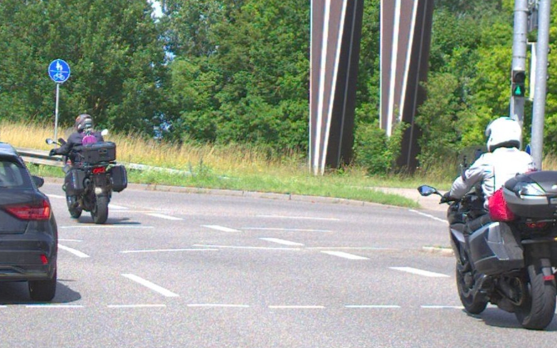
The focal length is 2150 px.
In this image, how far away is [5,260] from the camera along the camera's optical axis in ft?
58.7

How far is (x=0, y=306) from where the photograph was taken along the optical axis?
18294 mm

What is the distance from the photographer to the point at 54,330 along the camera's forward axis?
16536 millimetres

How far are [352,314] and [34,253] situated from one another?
276 cm

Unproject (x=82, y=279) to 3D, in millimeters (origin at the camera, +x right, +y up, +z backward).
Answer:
(-1984, -1066, -21704)

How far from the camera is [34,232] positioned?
18.0 metres

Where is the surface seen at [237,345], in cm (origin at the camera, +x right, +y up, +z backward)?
(-29, -123, -1550)

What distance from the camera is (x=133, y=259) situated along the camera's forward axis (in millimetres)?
25039

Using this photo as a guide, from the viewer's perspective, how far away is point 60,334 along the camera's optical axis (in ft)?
53.0

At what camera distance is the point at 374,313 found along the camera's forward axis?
60.8 feet

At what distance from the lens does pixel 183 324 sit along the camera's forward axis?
16984mm

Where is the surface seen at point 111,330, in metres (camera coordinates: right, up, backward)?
(-1.28, -1.19, -16.46)

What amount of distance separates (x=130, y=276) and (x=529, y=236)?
22.6 feet

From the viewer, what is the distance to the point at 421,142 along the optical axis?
56333mm
